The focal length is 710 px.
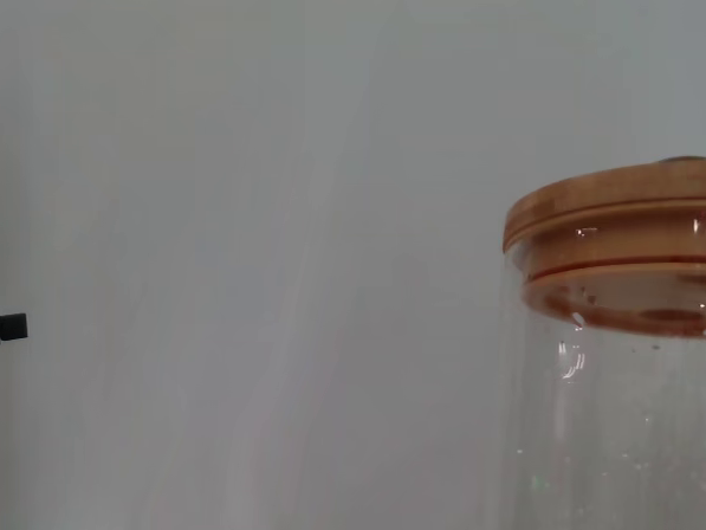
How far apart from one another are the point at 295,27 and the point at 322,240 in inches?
5.64

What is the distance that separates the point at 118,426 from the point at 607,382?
0.973ft

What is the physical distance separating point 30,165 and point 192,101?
11.6 centimetres

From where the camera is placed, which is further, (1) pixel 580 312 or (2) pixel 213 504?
(2) pixel 213 504

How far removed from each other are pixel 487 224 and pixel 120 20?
28.1 centimetres

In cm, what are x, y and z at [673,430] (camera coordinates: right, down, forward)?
(12.8, 6.6, 28.8)

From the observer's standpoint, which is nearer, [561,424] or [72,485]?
[561,424]

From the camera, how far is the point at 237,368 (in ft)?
1.452

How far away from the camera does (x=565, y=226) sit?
26.7 cm

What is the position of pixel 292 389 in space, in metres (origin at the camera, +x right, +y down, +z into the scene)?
(-0.037, 0.076, 0.436)

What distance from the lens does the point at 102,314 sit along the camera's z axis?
0.459 metres

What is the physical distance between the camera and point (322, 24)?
0.470 m

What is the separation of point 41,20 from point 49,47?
0.021 metres

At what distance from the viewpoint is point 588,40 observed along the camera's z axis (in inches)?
17.79

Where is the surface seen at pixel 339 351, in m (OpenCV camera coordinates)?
(-0.008, 0.053, 0.436)

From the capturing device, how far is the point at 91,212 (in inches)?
18.50

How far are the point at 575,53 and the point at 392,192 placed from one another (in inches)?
5.63

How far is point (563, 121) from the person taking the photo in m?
0.442

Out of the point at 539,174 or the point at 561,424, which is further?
the point at 539,174

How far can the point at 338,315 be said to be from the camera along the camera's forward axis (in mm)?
439

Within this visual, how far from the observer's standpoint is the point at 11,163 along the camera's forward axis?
48.2 centimetres
